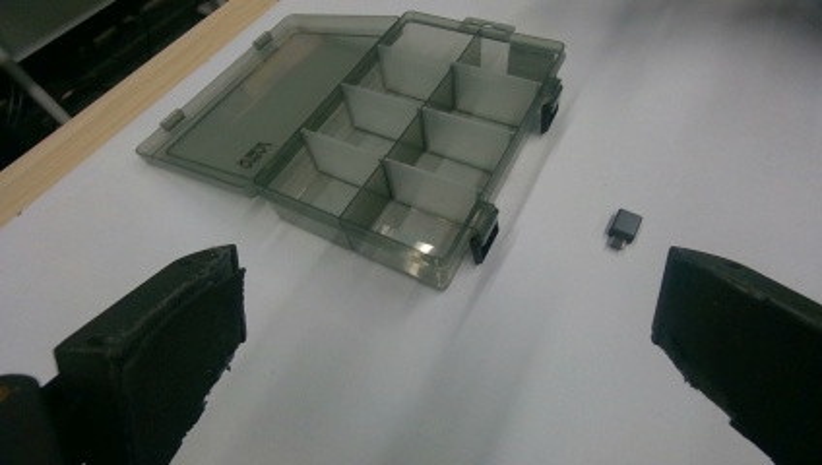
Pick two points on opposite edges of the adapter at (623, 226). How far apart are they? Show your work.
Actual size ≈ 2.6 cm
Endpoints: (614, 249), (629, 211)
Size in the image = √((629 - 614)² + (249 - 211)²) = 41 px
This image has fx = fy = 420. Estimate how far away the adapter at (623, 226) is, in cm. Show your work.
Depth = focal length · actual size / size in the image = 420 · 2.6 / 41 = 26.6 cm
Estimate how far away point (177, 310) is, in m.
0.06
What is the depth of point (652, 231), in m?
0.26
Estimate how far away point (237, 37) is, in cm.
42.7
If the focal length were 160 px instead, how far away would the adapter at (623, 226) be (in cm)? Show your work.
Depth = focal length · actual size / size in the image = 160 · 2.6 / 41 = 10.1 cm
